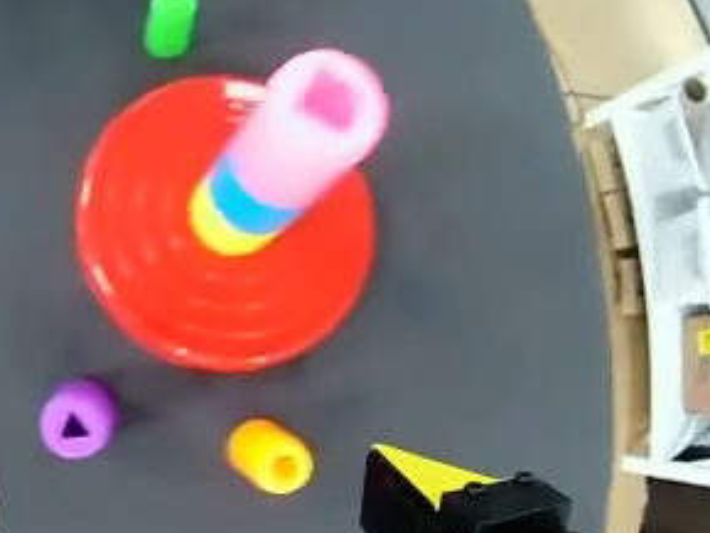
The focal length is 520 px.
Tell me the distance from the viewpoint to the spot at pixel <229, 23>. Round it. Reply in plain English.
Estimated at 32 centimeters.
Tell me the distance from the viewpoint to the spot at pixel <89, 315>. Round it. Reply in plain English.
Estimated at 26 centimeters.
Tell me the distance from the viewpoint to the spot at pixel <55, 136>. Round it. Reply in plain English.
Estimated at 26 centimeters.
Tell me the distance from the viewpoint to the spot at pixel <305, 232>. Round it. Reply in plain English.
Estimated at 29 centimeters.
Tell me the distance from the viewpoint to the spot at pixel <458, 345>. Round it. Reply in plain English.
Estimated at 35 centimeters.
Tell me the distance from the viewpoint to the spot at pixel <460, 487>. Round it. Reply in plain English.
Estimated at 9 centimeters.
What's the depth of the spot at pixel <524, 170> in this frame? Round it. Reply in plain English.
Around 40 centimeters.
